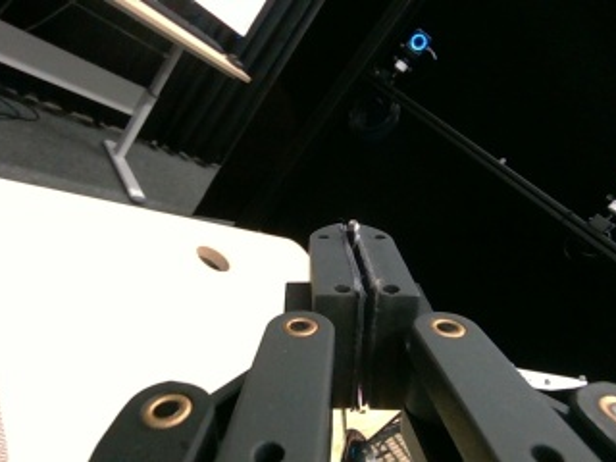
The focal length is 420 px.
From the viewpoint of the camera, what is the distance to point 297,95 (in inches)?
64.42

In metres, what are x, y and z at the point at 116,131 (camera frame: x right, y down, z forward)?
(-1.100, -0.570, 2.399)

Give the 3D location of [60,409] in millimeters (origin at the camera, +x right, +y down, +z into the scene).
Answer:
(-161, 116, 270)

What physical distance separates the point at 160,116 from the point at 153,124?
0.216ft

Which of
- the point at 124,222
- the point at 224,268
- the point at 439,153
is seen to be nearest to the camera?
the point at 124,222

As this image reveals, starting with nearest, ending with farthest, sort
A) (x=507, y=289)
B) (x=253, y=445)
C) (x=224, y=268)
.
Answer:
(x=253, y=445) → (x=224, y=268) → (x=507, y=289)

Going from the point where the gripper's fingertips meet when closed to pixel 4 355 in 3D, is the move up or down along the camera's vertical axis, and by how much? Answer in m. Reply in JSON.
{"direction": "down", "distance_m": 0.075}

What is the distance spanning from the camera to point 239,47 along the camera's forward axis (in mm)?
2366

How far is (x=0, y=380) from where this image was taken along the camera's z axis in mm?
261

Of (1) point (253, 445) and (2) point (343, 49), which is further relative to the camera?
(2) point (343, 49)

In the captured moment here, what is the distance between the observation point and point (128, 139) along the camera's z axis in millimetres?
2052

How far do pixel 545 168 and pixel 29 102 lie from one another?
228.0 centimetres

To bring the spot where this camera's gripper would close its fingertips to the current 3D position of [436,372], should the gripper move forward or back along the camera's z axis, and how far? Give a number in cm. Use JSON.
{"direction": "back", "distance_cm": 5.2}

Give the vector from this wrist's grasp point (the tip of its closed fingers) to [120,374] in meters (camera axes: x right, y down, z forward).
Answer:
(-0.153, 0.102, 0.205)

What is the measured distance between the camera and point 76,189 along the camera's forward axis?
1.701 m

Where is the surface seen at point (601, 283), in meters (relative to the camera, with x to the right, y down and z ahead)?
(0.828, 0.149, 1.165)

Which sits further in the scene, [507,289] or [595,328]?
[507,289]

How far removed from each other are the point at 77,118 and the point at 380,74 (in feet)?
5.337

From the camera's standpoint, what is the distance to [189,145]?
2647 millimetres

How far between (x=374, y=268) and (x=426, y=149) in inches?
61.31

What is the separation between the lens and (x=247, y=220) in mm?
1862

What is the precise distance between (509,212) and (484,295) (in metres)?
0.281

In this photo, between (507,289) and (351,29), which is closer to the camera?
(507,289)

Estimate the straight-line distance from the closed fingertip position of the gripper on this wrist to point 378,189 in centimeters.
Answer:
157.5

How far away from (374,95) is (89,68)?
4.034ft

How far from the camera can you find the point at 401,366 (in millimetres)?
82

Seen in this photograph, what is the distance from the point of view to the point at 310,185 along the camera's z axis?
186.1 centimetres
